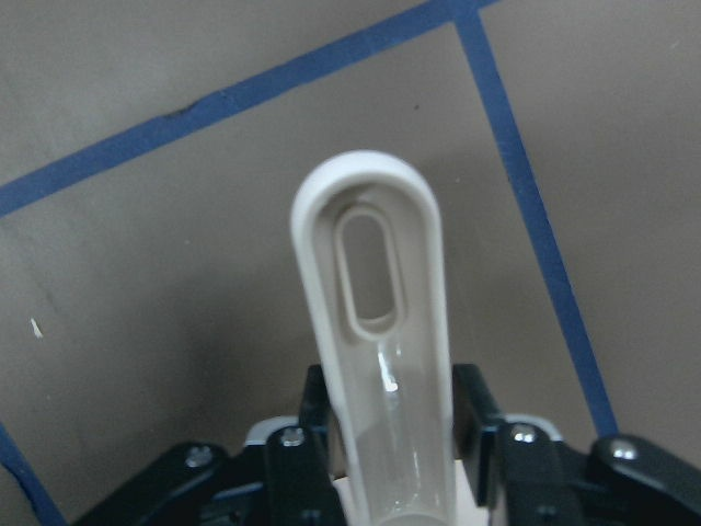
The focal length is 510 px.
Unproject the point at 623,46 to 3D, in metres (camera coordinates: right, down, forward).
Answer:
(0.101, -0.082, 0.195)

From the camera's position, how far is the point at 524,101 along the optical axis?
0.646 ft

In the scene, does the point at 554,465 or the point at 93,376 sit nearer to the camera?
the point at 554,465

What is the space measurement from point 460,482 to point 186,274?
13.3 centimetres

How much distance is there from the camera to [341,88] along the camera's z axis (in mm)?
191

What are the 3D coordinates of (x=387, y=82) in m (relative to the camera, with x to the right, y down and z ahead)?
(0.010, -0.067, 0.192)

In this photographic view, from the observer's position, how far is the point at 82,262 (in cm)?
19.7

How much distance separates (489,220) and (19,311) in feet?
0.62

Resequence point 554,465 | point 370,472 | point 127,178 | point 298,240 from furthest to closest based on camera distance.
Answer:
point 127,178
point 370,472
point 298,240
point 554,465

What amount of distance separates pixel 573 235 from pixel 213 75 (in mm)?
154

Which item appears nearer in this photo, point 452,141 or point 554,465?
point 554,465

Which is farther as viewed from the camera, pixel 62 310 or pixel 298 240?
pixel 62 310

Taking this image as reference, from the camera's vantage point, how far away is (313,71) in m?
0.19

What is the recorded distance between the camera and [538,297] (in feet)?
0.70

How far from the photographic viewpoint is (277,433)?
0.11 metres

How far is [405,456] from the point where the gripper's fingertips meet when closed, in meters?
0.02

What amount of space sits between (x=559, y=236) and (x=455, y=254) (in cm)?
4.3

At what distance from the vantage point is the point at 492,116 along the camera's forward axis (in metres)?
0.20

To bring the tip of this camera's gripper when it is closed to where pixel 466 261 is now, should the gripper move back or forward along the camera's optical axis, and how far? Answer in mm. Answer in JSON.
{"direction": "forward", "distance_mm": 49}

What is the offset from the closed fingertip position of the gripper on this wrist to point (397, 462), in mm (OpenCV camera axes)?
(0, 25, 3)

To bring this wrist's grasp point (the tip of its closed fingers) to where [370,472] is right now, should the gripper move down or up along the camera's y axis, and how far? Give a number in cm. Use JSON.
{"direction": "down", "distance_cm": 2.7}

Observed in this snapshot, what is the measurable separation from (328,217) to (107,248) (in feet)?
0.36

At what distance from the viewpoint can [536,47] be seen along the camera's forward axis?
0.634 ft

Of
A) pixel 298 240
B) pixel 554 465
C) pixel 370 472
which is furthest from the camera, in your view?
pixel 370 472

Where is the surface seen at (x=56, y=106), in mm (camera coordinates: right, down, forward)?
(-110, -56, 185)

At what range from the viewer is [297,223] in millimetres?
129

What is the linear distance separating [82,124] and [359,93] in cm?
10.2
